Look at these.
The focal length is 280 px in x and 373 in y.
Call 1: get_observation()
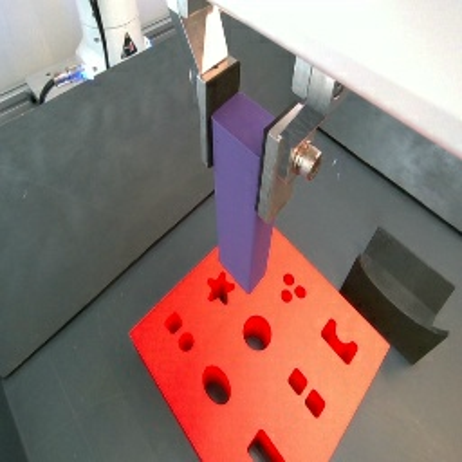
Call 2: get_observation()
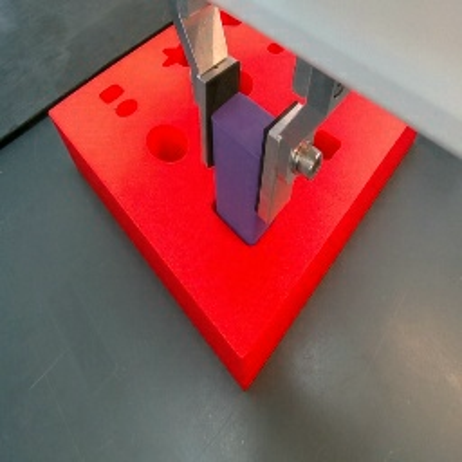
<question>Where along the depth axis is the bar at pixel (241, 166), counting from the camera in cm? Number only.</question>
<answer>13.7</answer>
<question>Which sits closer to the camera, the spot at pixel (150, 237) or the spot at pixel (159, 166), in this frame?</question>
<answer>spot at pixel (150, 237)</answer>
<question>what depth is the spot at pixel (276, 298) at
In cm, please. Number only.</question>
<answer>14.6</answer>
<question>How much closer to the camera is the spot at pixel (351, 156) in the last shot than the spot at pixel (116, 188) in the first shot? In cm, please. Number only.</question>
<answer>24.2</answer>
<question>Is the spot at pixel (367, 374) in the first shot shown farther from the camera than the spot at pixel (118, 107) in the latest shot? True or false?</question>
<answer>true</answer>
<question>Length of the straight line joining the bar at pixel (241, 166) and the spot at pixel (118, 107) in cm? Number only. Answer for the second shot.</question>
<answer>14.7</answer>
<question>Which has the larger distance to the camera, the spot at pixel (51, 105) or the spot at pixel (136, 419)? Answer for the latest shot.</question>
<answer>spot at pixel (51, 105)</answer>
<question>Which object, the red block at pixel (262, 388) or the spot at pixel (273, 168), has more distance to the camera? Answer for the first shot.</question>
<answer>red block at pixel (262, 388)</answer>
